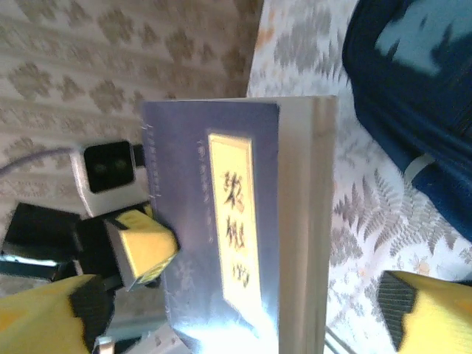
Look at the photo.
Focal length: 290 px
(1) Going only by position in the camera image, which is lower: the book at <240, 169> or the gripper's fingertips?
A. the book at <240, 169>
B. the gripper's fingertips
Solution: B.
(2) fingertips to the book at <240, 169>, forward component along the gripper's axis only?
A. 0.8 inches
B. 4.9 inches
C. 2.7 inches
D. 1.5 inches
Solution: D.
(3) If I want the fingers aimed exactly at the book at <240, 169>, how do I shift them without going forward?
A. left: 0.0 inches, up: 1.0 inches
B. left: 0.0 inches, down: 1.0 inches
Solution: A.
